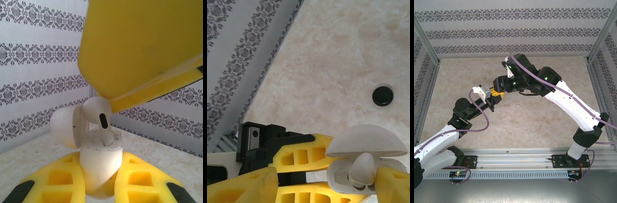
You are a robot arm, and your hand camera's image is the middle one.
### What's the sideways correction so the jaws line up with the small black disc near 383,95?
0.137 m to the right

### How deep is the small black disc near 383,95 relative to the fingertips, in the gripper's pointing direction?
0.327 m

